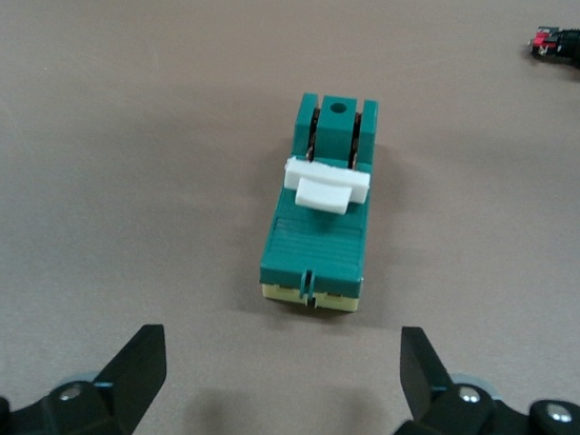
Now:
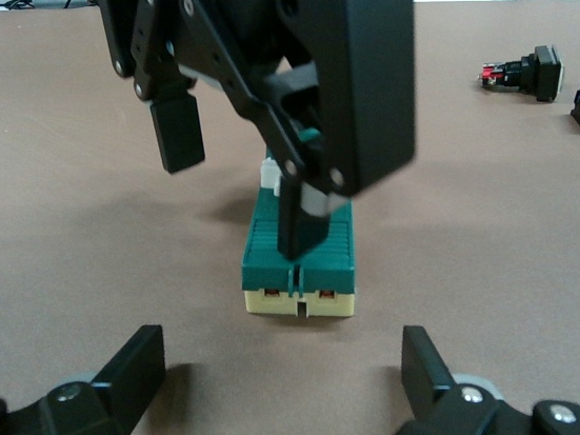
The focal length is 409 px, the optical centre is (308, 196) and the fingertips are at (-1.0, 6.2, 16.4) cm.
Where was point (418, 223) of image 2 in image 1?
[431, 219]
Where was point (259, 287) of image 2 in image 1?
[274, 283]
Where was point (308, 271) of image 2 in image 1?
[319, 277]
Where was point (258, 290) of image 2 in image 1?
[273, 284]
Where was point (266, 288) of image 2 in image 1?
[281, 284]
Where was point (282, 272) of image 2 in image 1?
[296, 275]
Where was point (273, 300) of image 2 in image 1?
[286, 292]
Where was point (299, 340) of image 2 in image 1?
[306, 330]
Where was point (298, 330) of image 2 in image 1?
[307, 320]
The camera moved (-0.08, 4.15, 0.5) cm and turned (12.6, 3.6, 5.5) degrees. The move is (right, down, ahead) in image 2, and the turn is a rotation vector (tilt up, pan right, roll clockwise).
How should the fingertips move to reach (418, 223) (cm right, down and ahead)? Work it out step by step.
Same point in image 1: (431, 219)
Lens distortion: small
With the camera's turn undone = (431, 219) rotated by (-12.6, -3.6, -5.5) degrees = (413, 299)
Shift in y = 299 − 223 = 76 px
Pixels from centre = 299 − 196 = 103 px
Depth = (focal length × move down − pixels from centre × move ahead) ÷ shift = (409 × 4.15 − 103 × 0.5) ÷ 76 = (1697.35 − 51.5) ÷ 76 = 1645.85 ÷ 76 = 21.7 cm
Right of the camera = (x − centre x) × depth ÷ focal length = (418 − 308) × 21.7 ÷ 409 = 5.8 cm
Down from the camera = (y − centre y) × depth ÷ focal length = (223 − 196) × 21.7 ÷ 409 = 1.4 cm
From the fingertips = (right, down, depth) − fingertips = (5.8, 1.4, 21.7) − (-1.0, 6.2, 16.4) = (6.8, -4.8, 5.3) cm
Between the fingers? no
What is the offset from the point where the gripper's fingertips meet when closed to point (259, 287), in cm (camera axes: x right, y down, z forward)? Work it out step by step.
Same point in image 1: (274, 283)
Lens distortion: small
With the camera's turn undone = (274, 283) rotated by (-12.6, -3.6, -5.5) degrees = (258, 389)
Shift in y = 389 − 287 = 102 px
Pixels from centre = 389 − 196 = 193 px
Depth = (focal length × move down − pixels from centre × move ahead) ÷ shift = (409 × 4.15 − 193 × 0.5) ÷ 102 = (1697.35 − 96.5) ÷ 102 = 1600.85 ÷ 102 = 15.7 cm
Right of the camera = (x − centre x) × depth ÷ focal length = (259 − 308) × 15.7 ÷ 409 = -1.9 cm
Down from the camera = (y − centre y) × depth ÷ focal length = (287 − 196) × 15.7 ÷ 409 = 3.5 cm
From the fingertips = (right, down, depth) − fingertips = (-1.9, 3.5, 15.7) − (-1.0, 6.2, 16.4) = (-0.9, -2.7, -0.7) cm
Between the fingers? no
